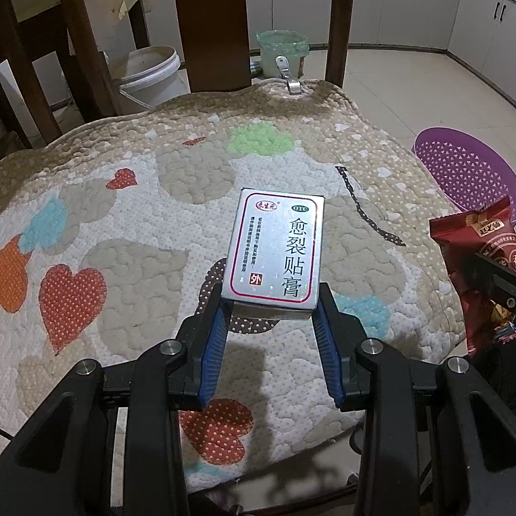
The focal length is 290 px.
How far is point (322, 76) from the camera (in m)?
1.379
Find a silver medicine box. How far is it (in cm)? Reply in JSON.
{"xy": [276, 252], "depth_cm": 10.4}
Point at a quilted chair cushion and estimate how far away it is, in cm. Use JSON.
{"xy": [94, 233], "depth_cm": 27.7}
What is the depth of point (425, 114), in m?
1.209
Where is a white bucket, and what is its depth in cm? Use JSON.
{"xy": [146, 73], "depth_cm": 76.3}
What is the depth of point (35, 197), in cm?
32.3
